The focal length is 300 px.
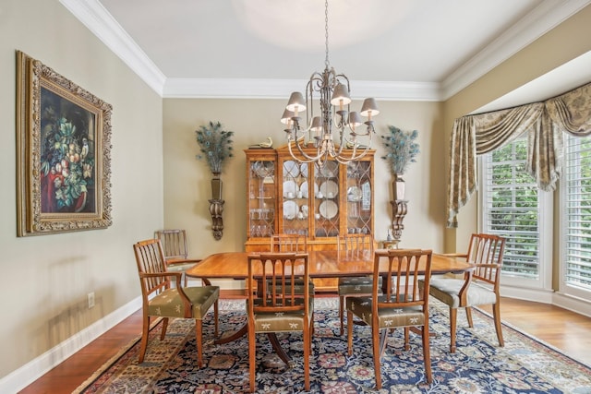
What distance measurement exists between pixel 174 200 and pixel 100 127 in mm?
1621

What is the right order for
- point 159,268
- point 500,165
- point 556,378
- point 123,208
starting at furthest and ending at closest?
point 500,165 > point 123,208 > point 159,268 > point 556,378

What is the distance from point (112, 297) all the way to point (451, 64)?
464 centimetres

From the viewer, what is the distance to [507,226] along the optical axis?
3775mm

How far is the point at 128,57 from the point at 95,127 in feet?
3.48

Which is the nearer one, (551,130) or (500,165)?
(551,130)

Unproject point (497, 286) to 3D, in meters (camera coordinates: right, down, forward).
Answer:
(1.69, 0.75, 2.50)

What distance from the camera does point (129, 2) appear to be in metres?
2.52

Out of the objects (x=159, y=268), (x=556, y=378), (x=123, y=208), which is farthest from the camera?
(x=123, y=208)

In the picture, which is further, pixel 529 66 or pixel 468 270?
pixel 529 66

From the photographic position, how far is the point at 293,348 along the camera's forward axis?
2.46 meters

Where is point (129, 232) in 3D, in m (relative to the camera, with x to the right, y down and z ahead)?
(-1.83, 0.39, 3.29)

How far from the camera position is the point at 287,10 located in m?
2.62

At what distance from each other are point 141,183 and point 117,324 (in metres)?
1.56

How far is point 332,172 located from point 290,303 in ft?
7.55

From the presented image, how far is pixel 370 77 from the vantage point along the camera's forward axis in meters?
4.07

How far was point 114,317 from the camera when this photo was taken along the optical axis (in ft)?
9.82

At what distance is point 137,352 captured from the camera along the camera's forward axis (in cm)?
243

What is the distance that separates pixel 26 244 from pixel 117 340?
1.19 meters

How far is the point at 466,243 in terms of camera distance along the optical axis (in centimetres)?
406

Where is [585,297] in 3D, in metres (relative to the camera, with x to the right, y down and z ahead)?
(3.02, 1.05, 3.11)

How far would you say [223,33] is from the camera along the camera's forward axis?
2.99 m
